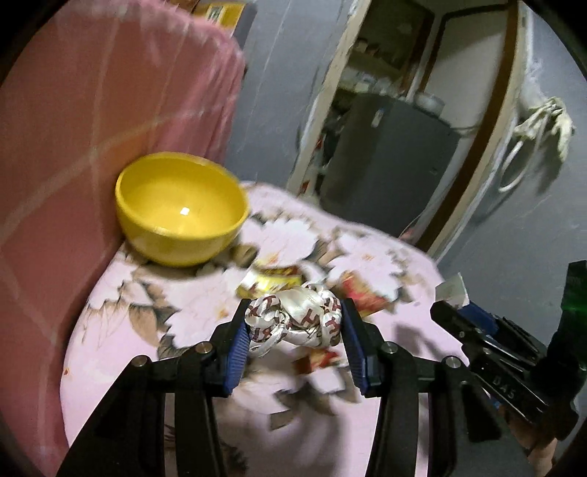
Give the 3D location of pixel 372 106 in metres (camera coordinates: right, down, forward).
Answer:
(0.409, -0.738, 0.960)

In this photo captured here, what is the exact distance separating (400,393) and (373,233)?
318mm

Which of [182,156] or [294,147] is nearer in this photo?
[182,156]

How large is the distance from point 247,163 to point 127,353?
1.962 ft

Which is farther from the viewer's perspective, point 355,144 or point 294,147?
point 355,144

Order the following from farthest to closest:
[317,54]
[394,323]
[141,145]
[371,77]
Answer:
1. [371,77]
2. [317,54]
3. [394,323]
4. [141,145]

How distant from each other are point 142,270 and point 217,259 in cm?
8.0

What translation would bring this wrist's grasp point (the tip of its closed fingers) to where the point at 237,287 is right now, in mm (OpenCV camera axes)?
(-55, 4, 79)

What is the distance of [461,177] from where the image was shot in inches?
29.64

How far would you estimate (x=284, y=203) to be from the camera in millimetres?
322

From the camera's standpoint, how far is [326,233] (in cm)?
28.5

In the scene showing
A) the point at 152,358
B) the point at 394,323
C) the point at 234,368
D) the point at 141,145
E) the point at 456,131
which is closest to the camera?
the point at 234,368

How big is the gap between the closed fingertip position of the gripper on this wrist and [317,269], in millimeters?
125

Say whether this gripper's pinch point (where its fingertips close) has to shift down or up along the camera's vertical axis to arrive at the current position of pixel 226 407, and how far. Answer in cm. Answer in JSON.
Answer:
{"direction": "down", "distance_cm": 7.0}

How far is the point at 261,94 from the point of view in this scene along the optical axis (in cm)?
49.6

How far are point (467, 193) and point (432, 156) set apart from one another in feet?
1.158

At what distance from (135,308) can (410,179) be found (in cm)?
123.7

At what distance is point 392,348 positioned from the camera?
0.238 ft

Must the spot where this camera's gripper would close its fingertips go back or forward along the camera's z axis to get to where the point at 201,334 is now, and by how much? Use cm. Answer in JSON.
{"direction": "forward", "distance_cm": 2.5}

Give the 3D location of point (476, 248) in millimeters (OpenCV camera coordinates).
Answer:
(810, 6, 765)

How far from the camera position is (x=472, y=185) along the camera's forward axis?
693mm

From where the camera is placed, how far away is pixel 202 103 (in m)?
0.253

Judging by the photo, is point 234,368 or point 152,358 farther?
point 152,358

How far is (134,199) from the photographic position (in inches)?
7.48

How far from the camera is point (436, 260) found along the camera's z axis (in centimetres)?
90.6

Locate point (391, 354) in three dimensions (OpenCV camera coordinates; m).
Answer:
(0.035, 0.039, 0.069)

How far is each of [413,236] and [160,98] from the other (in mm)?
1312
